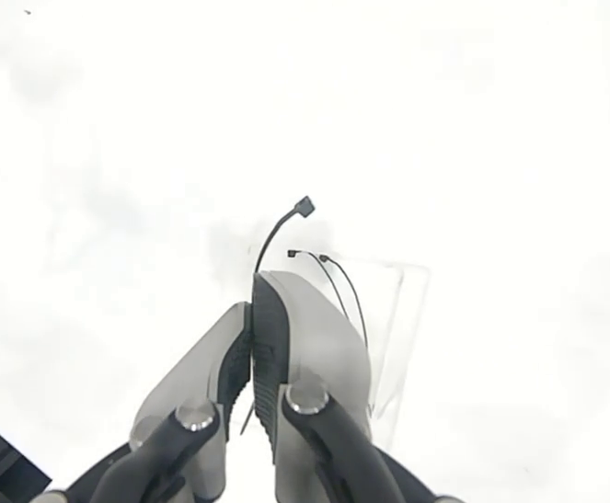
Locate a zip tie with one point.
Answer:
(280, 225)

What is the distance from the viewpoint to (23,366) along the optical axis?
0.239 m

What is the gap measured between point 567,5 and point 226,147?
0.174 meters

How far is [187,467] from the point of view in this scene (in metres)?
0.072

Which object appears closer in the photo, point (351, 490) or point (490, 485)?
point (351, 490)

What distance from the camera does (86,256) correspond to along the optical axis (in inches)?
9.32

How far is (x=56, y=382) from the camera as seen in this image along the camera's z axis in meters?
0.238

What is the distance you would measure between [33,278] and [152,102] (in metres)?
0.131

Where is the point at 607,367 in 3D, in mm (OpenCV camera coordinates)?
(153, 62, 228)

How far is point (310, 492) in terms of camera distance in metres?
0.080

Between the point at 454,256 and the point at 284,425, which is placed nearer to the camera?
the point at 284,425

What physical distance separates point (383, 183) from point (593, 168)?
98 millimetres

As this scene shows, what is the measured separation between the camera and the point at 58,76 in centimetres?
23.5

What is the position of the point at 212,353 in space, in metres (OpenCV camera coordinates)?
(-0.023, 0.026, 0.098)

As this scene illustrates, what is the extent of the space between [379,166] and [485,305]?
93mm

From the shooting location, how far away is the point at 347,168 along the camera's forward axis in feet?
0.758

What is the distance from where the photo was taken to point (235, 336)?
10.4 cm
